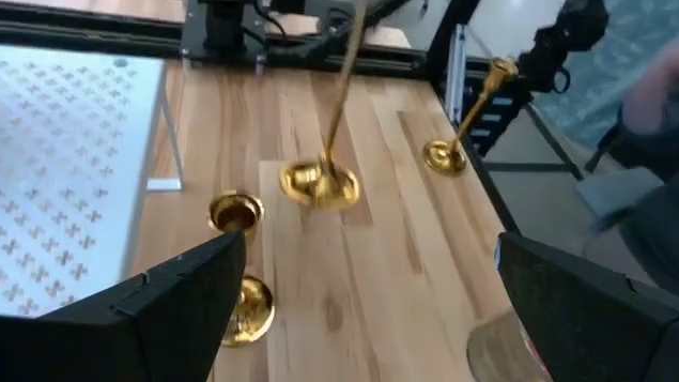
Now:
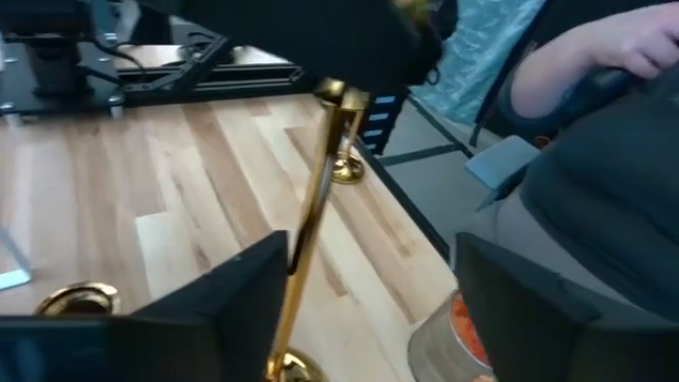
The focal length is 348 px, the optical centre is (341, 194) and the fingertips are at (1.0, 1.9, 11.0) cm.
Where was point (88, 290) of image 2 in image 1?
[245, 198]
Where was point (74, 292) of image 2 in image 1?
[236, 197]
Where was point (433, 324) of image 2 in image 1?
[500, 325]
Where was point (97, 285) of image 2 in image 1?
[251, 196]
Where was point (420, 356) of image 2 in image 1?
[480, 347]
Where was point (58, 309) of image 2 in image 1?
[224, 206]
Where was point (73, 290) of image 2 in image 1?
[236, 195]
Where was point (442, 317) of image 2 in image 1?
[511, 321]
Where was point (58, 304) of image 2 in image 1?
[225, 202]
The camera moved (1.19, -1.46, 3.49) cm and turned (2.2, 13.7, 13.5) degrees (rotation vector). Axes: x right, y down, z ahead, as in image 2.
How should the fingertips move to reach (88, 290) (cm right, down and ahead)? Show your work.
Match in image 1: (245, 198)
Lens distortion: small
Corrected for the turn = (245, 198) rotated by (-2.2, -13.7, -13.5) degrees = (153, 248)
Disparity in x = 153 − 88 = 65 px
Pixels from centre = 153 − 341 = -188 px
Depth = (focal length × move right − pixels from centre × move ahead) ÷ disparity = (348 × 1.19 − (-188) × 3.49) ÷ 65 = (414.12 − (-656.12)) ÷ 65 = 1070.24 ÷ 65 = 16.5 cm
Right of the camera ≈ -12.2 cm
Down from the camera ≈ 4.6 cm
Offset = (right, down, depth) − fingertips = (-12.2, 4.6, 16.5) − (1.0, 1.9, 11.0) = (-13.2, 2.7, 5.5) cm
Would the fingertips close on that exact spot? no
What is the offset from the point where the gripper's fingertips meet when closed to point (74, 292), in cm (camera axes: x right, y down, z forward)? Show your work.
Match in image 1: (236, 197)
Lens distortion: small
Corrected for the turn = (236, 197) rotated by (-2.2, -13.7, -13.5) degrees = (142, 249)
Disparity in x = 142 − 74 = 68 px
Pixels from centre = 142 − 341 = -199 px
Depth = (focal length × move right − pixels from centre × move ahead) ÷ disparity = (348 × 1.19 − (-199) × 3.49) ÷ 68 = (414.12 − (-694.51)) ÷ 68 = 1108.63 ÷ 68 = 16.3 cm
Right of the camera ≈ -12.7 cm
Down from the camera ≈ 4.7 cm
Offset = (right, down, depth) − fingertips = (-12.7, 4.7, 16.3) − (1.0, 1.9, 11.0) = (-13.7, 2.8, 5.3) cm
Would the fingertips close on that exact spot? no
